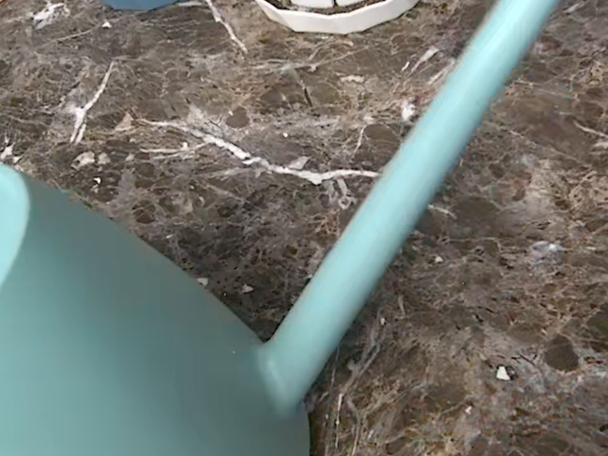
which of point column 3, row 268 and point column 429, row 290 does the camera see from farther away point column 429, row 290
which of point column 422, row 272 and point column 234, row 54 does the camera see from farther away point column 234, row 54
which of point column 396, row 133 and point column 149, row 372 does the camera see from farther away point column 396, row 133
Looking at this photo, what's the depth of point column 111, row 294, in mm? 209 mm
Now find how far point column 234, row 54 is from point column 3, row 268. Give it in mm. 302 mm
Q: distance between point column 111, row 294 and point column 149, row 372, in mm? 27 mm
